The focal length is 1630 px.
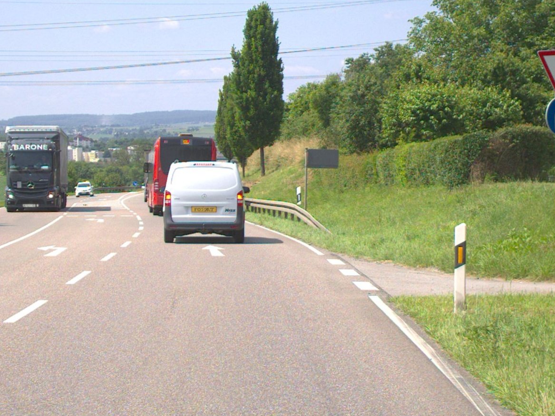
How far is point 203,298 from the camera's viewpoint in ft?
68.2

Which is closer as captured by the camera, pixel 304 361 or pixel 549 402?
pixel 549 402

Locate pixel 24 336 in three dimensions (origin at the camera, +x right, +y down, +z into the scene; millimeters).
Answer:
(-2421, 1227, 15541)

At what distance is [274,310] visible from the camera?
19083mm

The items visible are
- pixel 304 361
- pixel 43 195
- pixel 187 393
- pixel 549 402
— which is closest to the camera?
pixel 549 402

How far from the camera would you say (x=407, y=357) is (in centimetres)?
1412

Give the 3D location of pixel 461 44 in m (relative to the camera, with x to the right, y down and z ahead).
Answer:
(8.56, -7.59, 76.24)

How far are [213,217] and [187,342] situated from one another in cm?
2128

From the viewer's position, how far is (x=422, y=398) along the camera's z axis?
1142 centimetres

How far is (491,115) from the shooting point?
58.5 m

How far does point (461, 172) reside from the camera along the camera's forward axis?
1915 inches

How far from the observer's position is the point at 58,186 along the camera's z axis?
7642 cm

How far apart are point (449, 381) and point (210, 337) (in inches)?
150

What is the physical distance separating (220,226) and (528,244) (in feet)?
35.6

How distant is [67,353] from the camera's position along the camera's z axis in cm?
1412

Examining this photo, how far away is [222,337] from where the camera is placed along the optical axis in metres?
15.8

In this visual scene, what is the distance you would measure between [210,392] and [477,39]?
6364cm

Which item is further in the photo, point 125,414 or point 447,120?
point 447,120

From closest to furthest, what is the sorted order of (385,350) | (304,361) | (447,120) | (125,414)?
(125,414) → (304,361) → (385,350) → (447,120)

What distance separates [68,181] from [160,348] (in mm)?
62467

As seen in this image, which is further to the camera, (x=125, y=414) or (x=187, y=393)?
(x=187, y=393)

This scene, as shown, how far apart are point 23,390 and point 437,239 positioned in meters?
21.7

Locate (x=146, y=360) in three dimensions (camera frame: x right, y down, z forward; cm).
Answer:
(-111, 127, 1374)
